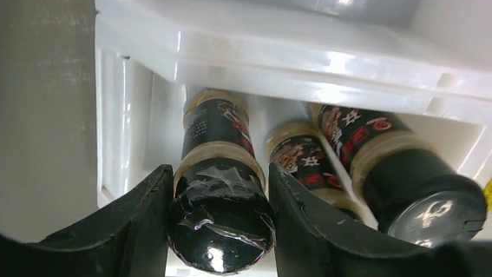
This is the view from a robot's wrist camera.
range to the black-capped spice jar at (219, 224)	0.118 meters
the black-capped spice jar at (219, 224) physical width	0.037 meters
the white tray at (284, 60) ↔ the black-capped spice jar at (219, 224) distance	0.063 meters
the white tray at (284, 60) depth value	0.123 meters
